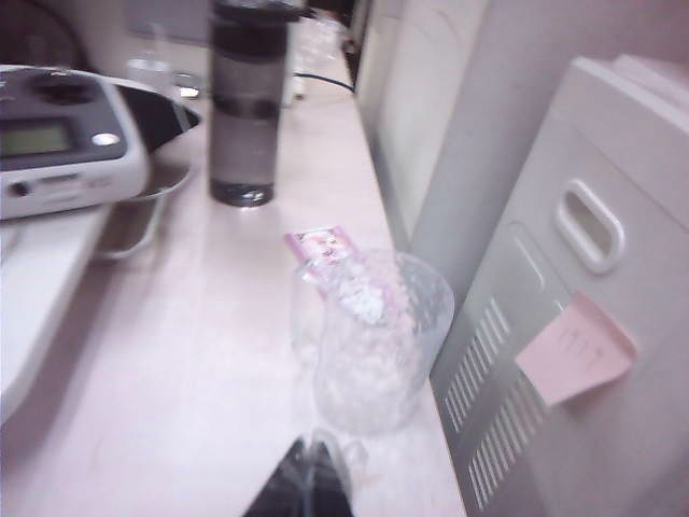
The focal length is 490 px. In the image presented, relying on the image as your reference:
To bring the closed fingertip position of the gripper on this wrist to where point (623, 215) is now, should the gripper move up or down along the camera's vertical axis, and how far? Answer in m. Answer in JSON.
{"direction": "up", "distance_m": 0.068}

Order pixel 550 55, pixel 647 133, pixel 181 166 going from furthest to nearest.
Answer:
pixel 181 166, pixel 550 55, pixel 647 133

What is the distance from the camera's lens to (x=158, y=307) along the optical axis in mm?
379

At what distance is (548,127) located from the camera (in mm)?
430

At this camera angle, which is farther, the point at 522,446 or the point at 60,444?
the point at 522,446

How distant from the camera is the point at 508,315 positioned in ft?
1.554

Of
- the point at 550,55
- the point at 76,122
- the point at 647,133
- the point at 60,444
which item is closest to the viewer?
the point at 60,444

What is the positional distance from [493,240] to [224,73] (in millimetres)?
308

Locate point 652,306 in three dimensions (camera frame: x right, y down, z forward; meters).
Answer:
(0.185, 0.029, 0.304)

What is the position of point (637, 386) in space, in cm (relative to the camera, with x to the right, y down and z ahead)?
(18.1, 8.0, 31.3)

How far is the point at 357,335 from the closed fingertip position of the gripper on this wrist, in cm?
18.7

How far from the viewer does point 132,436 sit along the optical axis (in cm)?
29.5

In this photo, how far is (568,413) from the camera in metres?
0.377

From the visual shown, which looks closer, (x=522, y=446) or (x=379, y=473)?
(x=379, y=473)

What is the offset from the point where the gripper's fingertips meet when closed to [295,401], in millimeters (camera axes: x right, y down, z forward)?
(-30, 58, 238)

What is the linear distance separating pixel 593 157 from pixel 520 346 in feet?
0.584

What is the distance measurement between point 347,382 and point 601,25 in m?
0.369

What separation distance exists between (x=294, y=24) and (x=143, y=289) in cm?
25.8

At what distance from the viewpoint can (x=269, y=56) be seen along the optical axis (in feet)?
1.401

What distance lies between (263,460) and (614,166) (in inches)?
12.08

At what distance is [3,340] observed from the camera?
263 millimetres

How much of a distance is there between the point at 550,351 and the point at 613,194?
0.123 m

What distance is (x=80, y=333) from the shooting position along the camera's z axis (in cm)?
34.7

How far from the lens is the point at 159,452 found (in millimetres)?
290

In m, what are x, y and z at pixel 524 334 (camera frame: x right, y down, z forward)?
(0.156, 0.068, 0.445)

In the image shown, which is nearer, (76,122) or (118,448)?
(118,448)

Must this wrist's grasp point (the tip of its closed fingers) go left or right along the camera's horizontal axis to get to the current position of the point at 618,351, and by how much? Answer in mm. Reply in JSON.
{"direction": "right", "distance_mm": 185}
